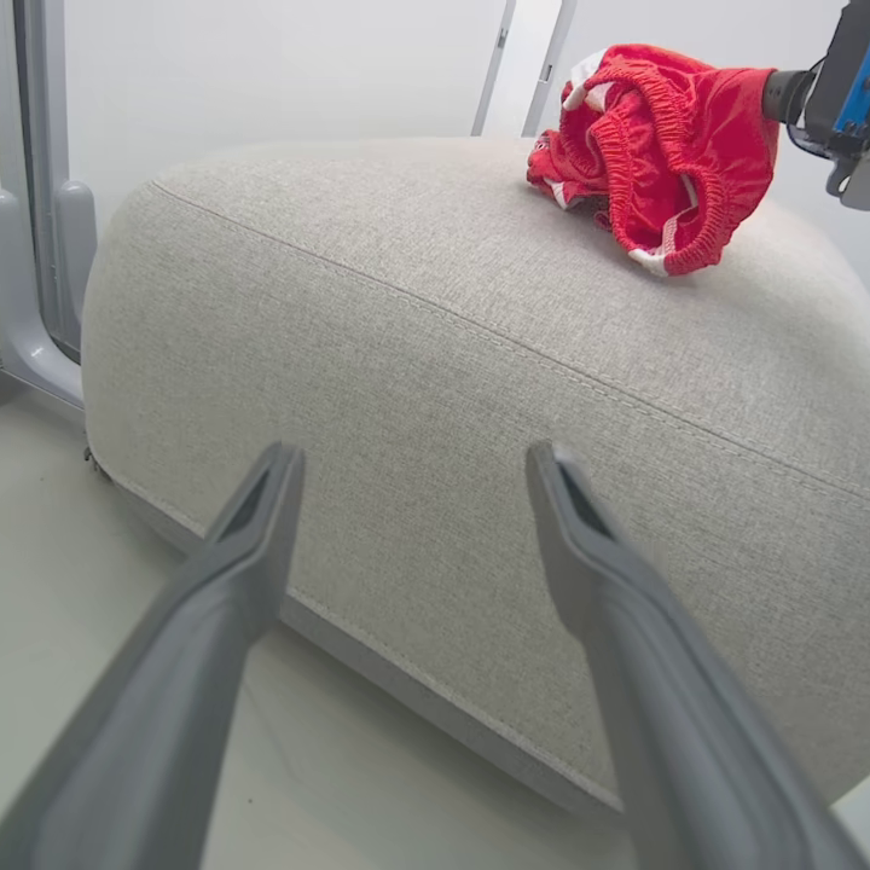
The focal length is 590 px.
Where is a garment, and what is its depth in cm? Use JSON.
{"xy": [659, 146], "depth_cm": 32.2}
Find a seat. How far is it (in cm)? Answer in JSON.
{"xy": [358, 303], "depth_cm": 30.6}
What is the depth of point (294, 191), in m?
0.357
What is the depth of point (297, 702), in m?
0.454
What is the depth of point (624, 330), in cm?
28.9
